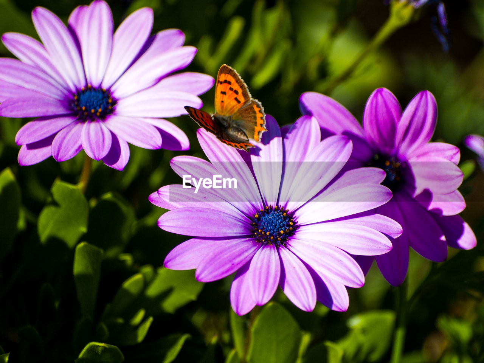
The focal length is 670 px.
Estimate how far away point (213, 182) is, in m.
0.171
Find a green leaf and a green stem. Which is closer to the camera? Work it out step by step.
Green leaf: at (87, 276), depth ~ 18.1 cm
Green stem: at (85, 174), depth ~ 20.7 cm
Comparison: 18.1 < 20.7
Closer to the camera: green leaf
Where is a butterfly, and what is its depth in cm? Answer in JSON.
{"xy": [232, 112], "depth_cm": 17.9}
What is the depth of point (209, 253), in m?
0.159
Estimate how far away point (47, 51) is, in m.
0.191
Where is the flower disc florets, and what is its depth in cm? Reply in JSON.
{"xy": [273, 225], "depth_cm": 17.8}
